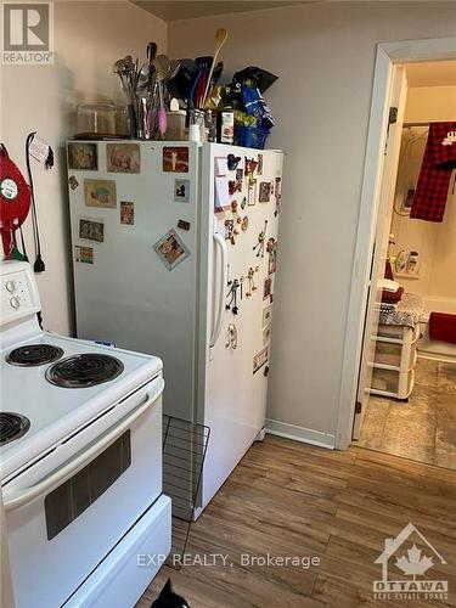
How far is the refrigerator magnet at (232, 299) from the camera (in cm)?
204.5
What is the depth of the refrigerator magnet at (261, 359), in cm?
252.6
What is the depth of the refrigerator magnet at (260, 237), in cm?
227.5
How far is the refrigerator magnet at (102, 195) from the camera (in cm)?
192.0
